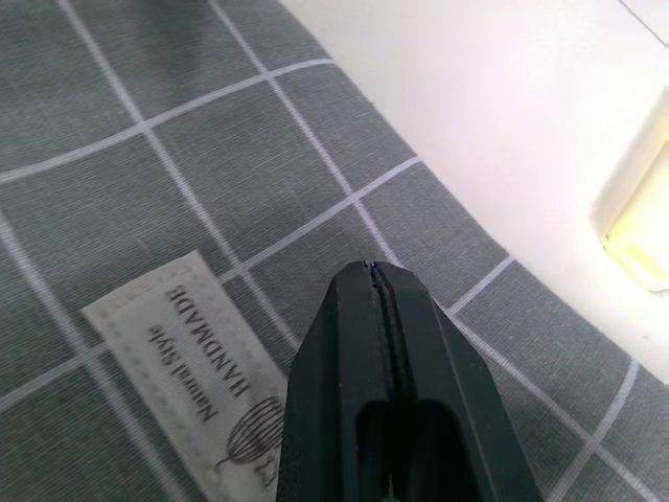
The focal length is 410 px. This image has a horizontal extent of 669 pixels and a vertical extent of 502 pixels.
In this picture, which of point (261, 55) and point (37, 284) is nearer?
point (37, 284)

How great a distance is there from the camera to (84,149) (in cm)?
9.9

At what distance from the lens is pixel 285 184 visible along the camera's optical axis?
109 millimetres

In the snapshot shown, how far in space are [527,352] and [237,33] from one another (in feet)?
0.390

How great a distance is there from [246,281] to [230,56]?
0.067m

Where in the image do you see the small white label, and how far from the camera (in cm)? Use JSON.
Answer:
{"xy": [183, 366], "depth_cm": 8.7}

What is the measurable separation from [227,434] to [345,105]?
0.309ft

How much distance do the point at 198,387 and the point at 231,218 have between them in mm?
40

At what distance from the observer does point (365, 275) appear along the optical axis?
8.2 cm

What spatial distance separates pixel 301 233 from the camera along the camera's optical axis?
0.105 m

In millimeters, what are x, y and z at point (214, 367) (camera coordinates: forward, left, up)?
(88, 24, -25)

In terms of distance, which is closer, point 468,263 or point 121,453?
point 121,453

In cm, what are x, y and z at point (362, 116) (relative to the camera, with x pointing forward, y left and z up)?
(12.4, -1.0, 4.0)

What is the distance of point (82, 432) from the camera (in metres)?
0.078

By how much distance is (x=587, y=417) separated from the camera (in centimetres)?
9.4

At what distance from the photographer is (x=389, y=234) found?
11.0 cm

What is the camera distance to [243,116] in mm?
113

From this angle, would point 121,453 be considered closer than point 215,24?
Yes
